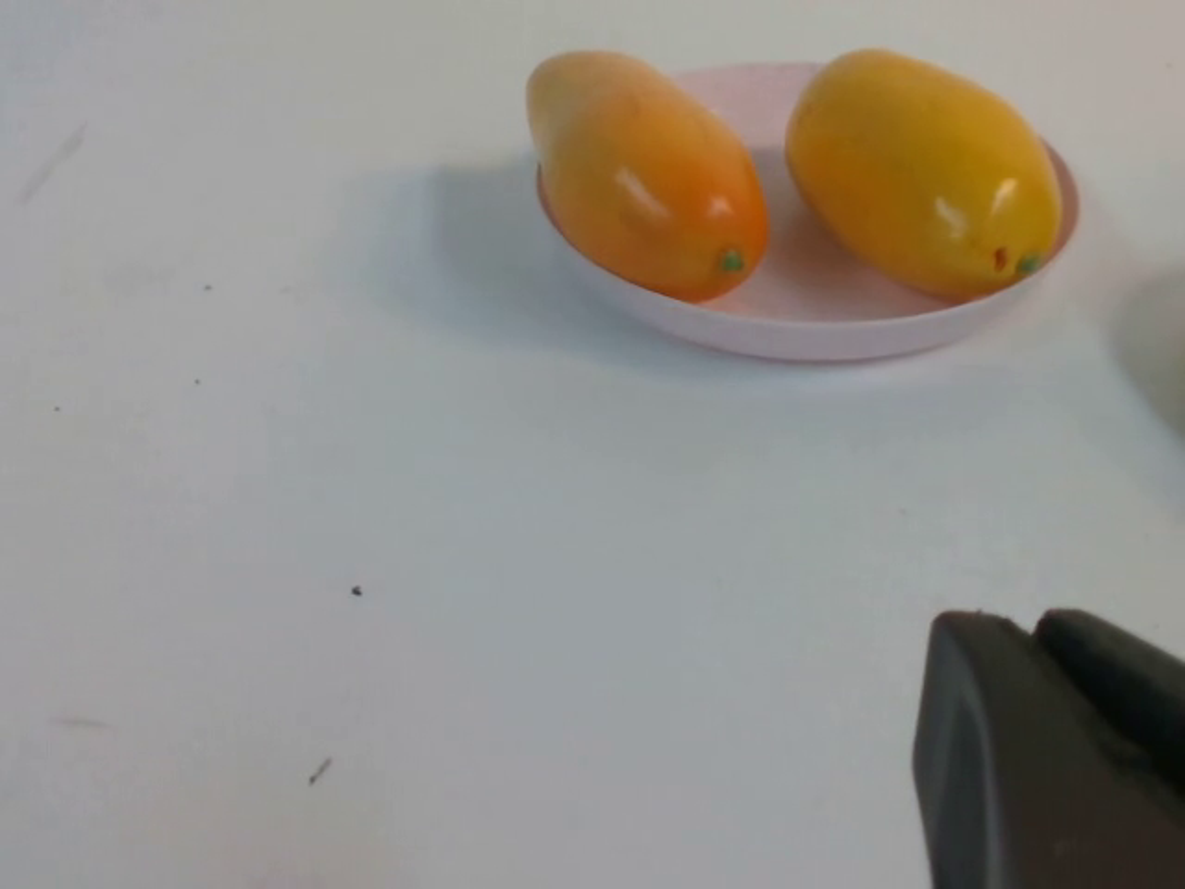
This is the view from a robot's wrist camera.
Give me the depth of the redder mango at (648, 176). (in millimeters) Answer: Estimated at 330 mm.
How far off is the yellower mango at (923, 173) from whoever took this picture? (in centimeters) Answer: It's roughly 33.8 cm from the lens.
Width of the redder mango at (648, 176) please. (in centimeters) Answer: That'd be about 6.1 cm.
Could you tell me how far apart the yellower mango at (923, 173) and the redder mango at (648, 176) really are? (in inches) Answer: Best guess: 3.3 in.
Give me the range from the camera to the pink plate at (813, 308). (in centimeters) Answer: Close to 36.7 cm.
